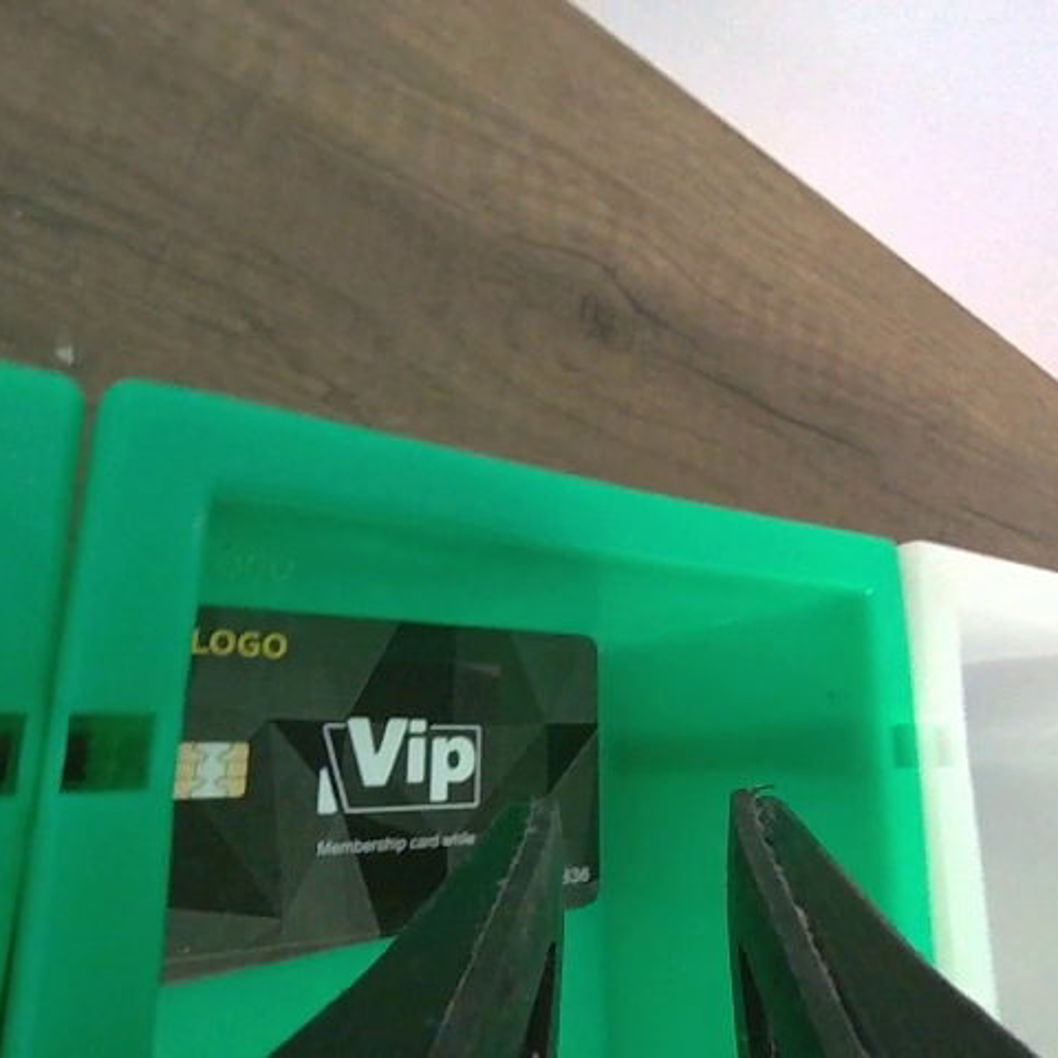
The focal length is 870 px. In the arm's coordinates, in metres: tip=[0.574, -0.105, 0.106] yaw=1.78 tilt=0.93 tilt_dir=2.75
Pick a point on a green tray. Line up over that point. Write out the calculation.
Green tray: pixel (479, 530)
Going straight down, the gripper lands at: (393, 831)
Offset right in the image ≈ -0.017 m, after correcting for the viewing angle (in raw pixels, the point is right of the landing spot)
Offset up in the image ≈ 0.037 m
Image right, in the arm's axes = (cos(yaw), sin(yaw)) = (cos(1.78), sin(1.78)) = (-0.208, 0.978)
Image up, in the arm's axes = (-sin(yaw), cos(yaw)) = (-0.978, -0.208)
Move = offset right × image right + offset up × image up = -0.017 × (-0.208, 0.978) + 0.037 × (-0.978, -0.208) = (-0.033, -0.024) m
Goal = tip + move = (0.574, -0.105) + (-0.033, -0.024) = (0.541, -0.129) m
Distance to move = √((-0.033)² + (-0.024)²) = 0.041 m
Already lined up (within 0.02 m)? 0.041 ≥ 0.02, so no
